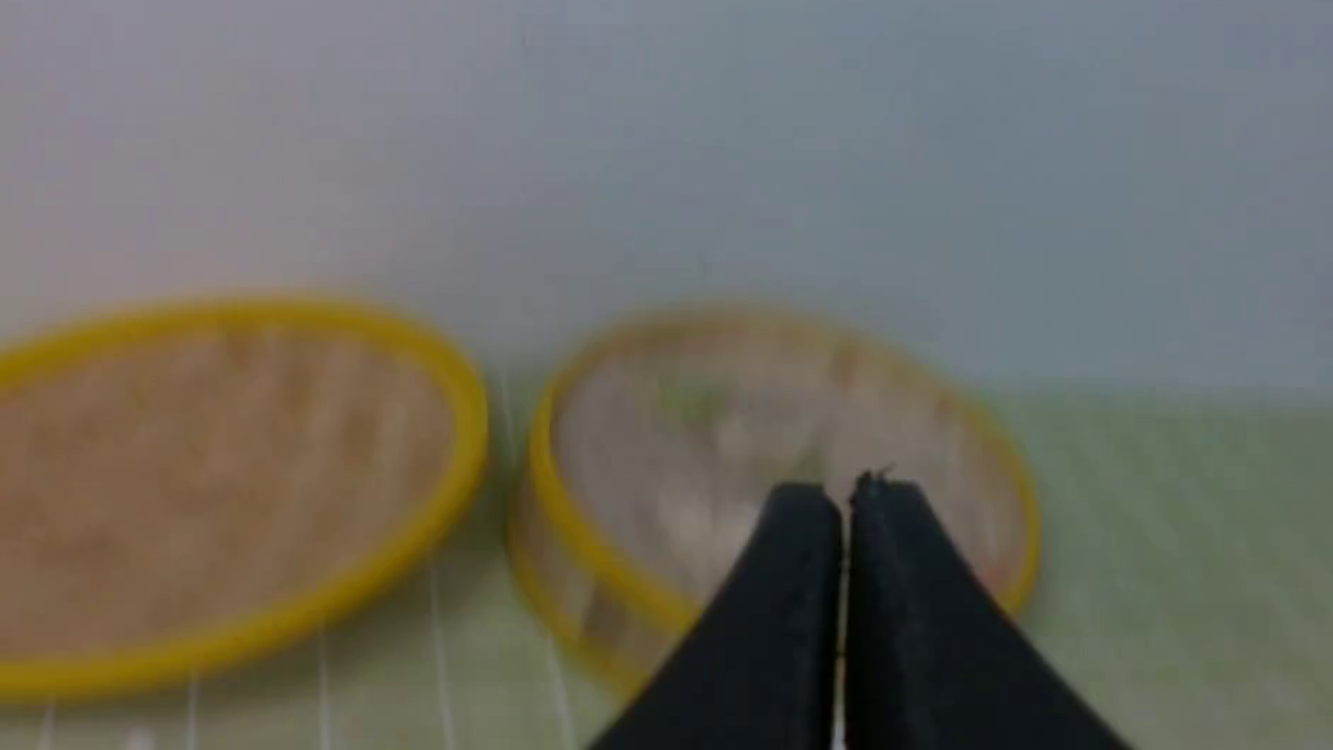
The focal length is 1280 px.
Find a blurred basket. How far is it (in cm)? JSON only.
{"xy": [574, 523], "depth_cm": 54.2}
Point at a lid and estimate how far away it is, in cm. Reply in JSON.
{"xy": [180, 494], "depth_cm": 53.7}
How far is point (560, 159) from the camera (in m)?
0.673
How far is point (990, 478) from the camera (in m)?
0.664
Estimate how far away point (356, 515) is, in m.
0.506
